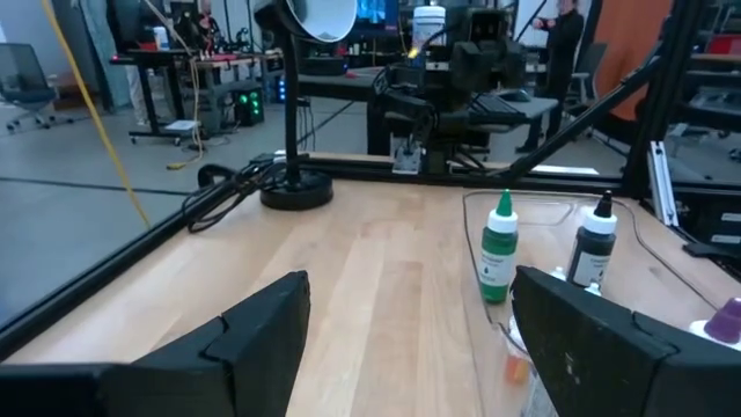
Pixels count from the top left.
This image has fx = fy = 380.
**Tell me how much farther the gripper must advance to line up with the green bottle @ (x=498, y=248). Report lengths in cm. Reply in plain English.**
In the gripper's forward direction, the gap from the tips to the green bottle @ (x=498, y=248) measures 24.0 centimetres.

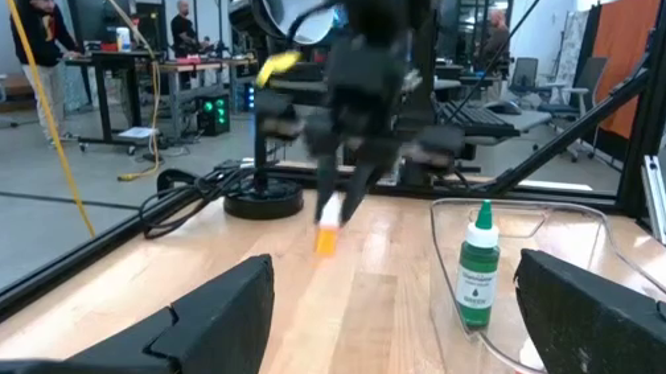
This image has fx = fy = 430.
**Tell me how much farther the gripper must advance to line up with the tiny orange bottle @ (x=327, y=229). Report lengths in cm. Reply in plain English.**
In the gripper's forward direction, the gap from the tips to the tiny orange bottle @ (x=327, y=229) measures 22.2 centimetres.

